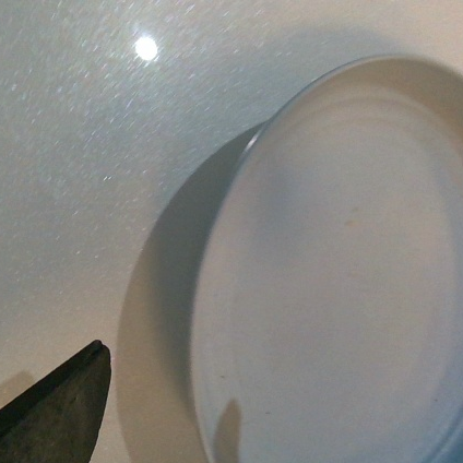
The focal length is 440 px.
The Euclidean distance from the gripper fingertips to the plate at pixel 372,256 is 10.4 centimeters.
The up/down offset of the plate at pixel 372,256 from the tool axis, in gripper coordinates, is 2.1 centimeters down.
